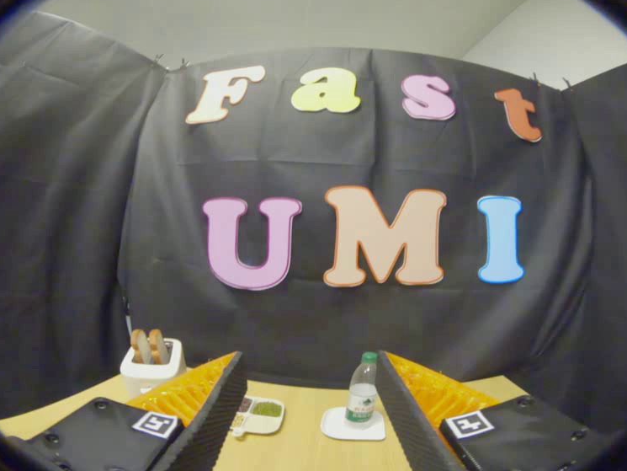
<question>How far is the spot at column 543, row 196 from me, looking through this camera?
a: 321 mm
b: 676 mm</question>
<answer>b</answer>
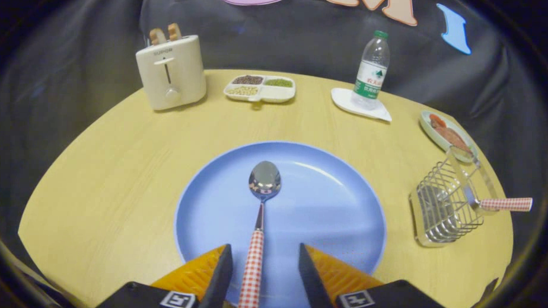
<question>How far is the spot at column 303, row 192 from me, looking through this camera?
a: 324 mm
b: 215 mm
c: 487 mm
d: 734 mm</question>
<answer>b</answer>
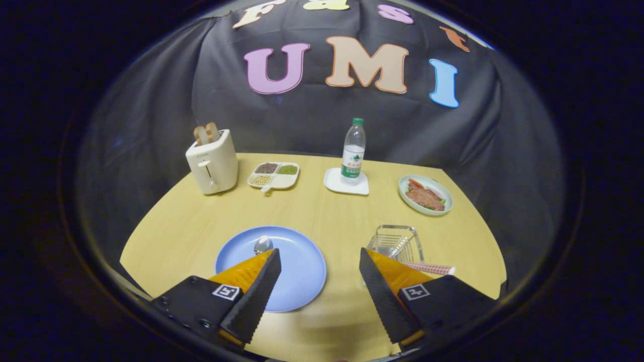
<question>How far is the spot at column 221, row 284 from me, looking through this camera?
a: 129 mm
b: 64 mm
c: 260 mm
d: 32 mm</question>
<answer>b</answer>
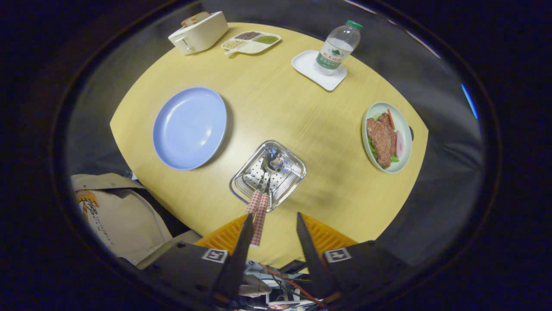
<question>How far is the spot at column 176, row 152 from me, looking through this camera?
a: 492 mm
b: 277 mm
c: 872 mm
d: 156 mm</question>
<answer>b</answer>
